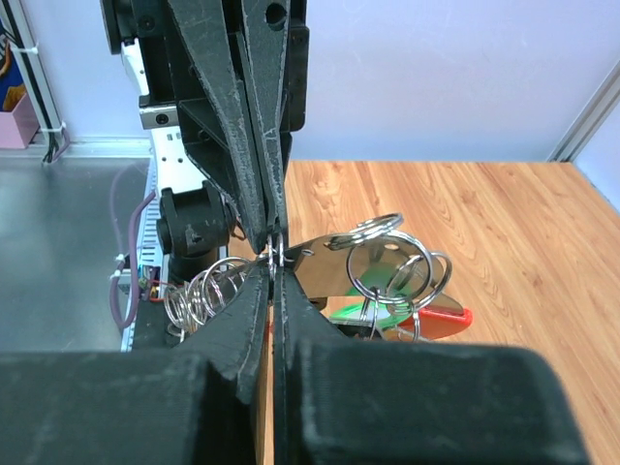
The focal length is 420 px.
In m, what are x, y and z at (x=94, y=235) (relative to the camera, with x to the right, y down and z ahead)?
(-0.317, 0.005, 0.583)

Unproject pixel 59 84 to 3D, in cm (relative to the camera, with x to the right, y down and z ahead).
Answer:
(-41.3, -24.4, 64.3)

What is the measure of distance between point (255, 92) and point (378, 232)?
0.065 metres

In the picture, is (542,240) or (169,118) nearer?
(169,118)

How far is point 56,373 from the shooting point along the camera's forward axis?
0.104 ft

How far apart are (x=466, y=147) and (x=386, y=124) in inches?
7.59

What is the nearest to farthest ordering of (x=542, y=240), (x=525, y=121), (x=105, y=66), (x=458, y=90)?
(x=105, y=66) → (x=542, y=240) → (x=458, y=90) → (x=525, y=121)

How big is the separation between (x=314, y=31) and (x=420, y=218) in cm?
35.0

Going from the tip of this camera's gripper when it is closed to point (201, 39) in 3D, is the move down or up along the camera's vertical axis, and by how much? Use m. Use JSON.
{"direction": "up", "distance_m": 0.083}

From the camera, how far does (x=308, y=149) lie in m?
0.827

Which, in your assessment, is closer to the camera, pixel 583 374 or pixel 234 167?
pixel 234 167

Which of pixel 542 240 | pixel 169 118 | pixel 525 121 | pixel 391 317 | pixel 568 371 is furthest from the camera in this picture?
pixel 525 121

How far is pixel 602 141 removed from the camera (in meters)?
0.856

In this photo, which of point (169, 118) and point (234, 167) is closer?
point (234, 167)

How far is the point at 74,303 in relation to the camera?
0.504 m

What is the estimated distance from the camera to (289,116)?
0.196 meters

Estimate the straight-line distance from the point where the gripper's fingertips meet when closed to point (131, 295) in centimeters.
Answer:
43.5

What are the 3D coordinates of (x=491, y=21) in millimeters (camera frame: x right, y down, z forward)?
(295, -345, 702)

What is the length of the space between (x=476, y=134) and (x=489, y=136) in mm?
31

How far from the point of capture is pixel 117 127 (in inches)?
28.21

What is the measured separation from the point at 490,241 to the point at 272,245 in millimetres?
637

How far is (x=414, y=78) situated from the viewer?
29.65 inches

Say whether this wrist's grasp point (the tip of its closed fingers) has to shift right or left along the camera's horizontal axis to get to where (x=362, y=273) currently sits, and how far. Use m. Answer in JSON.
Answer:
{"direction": "right", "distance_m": 0.035}

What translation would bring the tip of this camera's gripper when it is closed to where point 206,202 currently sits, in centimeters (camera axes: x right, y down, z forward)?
(-9.6, -5.0, 31.0)

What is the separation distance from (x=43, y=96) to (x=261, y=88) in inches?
26.43

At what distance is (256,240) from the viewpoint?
0.138 m

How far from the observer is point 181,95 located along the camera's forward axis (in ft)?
0.561
